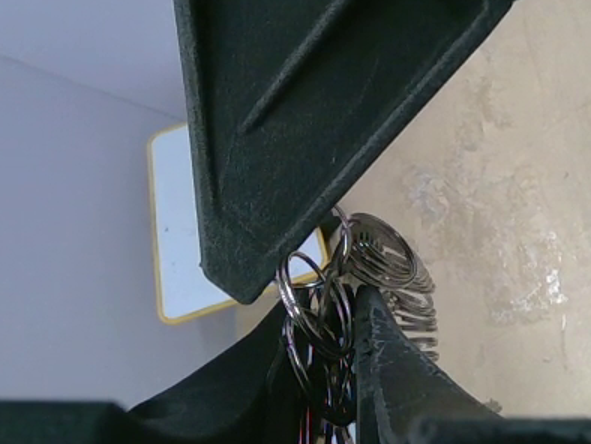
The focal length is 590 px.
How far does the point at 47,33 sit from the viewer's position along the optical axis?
0.775 meters

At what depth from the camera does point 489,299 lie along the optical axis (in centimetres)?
52.9

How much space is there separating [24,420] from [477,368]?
1.764 ft

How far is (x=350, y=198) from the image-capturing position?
712mm

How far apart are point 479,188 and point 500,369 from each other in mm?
175

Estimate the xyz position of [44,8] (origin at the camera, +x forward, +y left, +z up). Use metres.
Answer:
(0.739, 0.304, 0.261)

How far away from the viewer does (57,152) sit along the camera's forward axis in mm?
801

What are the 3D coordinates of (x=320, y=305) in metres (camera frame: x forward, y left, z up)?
(0.130, -0.006, -0.018)

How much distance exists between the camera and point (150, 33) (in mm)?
786

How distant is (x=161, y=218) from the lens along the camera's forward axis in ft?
2.585

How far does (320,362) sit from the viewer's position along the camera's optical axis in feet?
0.382

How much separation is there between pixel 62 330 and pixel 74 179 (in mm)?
201

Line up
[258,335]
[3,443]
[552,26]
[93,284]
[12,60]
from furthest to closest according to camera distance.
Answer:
[12,60] → [93,284] → [552,26] → [258,335] → [3,443]

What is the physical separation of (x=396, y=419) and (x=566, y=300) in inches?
17.94

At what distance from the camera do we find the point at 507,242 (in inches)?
20.69

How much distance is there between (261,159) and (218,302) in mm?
602

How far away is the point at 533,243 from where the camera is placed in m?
0.504

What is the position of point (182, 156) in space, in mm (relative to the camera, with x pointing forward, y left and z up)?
(830, 154, 91)

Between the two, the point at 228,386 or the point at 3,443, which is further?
the point at 228,386

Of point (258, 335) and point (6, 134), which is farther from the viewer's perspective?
point (6, 134)

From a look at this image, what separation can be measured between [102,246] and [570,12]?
61.7 cm

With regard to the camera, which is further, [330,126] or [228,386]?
[330,126]

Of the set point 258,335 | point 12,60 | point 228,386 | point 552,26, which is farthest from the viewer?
point 12,60
